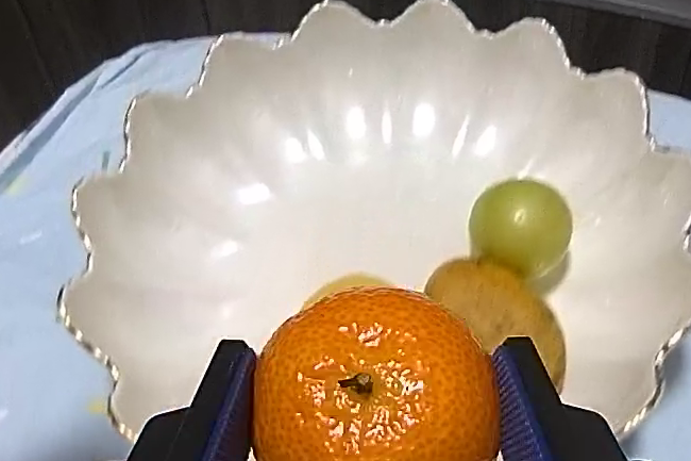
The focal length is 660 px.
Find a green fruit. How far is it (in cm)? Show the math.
Pixel: (520, 220)
Opposite edges: (475, 202), (568, 246)
Size in pixels = √((568 − 475)² + (246 − 202)²) = 103 px
Real size ≈ 4.7 cm
Distance from the camera = focal length × real size / size in pixels = 660 × 4.7 / 103 = 30.1 cm
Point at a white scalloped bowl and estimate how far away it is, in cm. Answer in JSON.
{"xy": [319, 153], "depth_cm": 37.3}
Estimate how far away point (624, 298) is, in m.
0.273
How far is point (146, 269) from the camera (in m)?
0.298
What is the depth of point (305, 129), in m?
0.374
